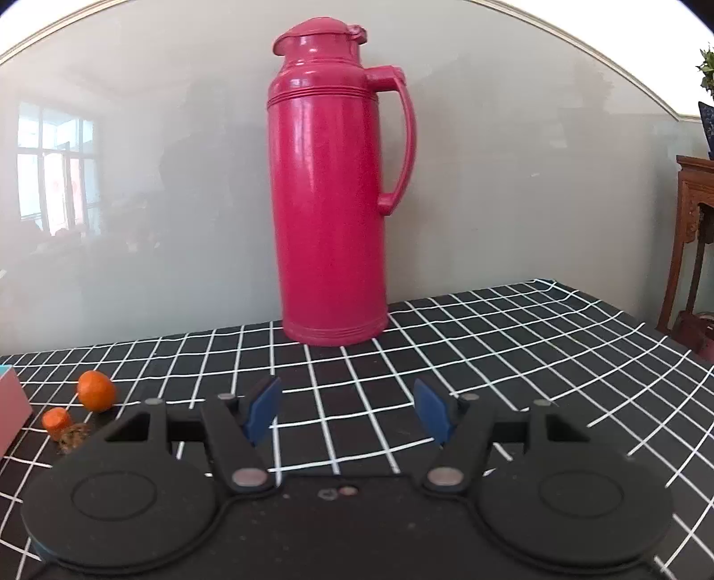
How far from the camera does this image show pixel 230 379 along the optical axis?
0.31 metres

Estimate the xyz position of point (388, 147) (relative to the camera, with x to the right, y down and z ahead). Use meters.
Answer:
(0.054, -0.215, 0.421)

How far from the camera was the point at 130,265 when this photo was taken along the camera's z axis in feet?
1.28

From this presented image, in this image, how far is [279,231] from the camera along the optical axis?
36.0 cm

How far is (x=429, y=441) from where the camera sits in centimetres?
22.2

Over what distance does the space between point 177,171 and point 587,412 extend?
0.53m

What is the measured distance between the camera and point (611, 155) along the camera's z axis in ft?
1.75

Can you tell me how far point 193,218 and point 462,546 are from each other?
1.470ft

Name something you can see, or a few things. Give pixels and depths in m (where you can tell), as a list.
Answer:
- wooden stand (694, 232)
- tall pink thermos (333, 196): 0.324 m
- white grid (513, 348): 0.333 m
- tangerine (96, 391): 0.229 m
- stub (57, 420)
- brown fruit (74, 438)

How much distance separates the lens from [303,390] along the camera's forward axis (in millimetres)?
292

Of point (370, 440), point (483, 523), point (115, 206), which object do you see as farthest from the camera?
point (115, 206)

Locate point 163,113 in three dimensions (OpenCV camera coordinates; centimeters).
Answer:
(-24.7, -25.3, 33.9)

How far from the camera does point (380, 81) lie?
11.35 inches

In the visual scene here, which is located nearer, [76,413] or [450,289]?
[76,413]

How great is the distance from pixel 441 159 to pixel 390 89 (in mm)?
183

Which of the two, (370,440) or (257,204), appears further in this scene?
(257,204)

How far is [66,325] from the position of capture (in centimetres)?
38.3

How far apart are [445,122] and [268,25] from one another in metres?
0.30
